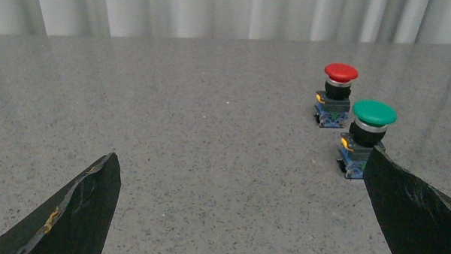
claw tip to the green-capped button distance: 218 mm
